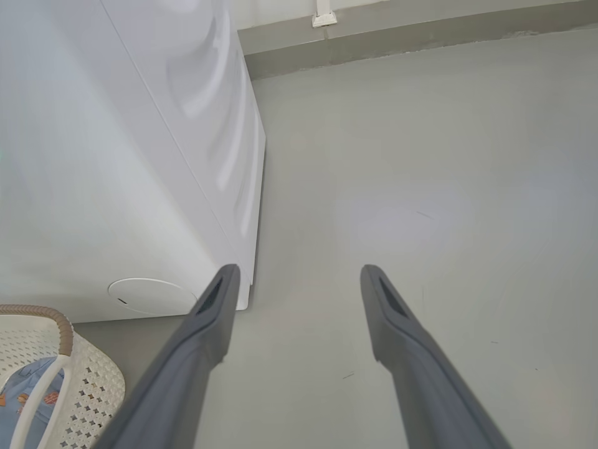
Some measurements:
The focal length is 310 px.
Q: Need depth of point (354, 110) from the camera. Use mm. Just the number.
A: 698
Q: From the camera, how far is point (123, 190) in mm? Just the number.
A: 233
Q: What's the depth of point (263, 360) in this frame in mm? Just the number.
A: 387
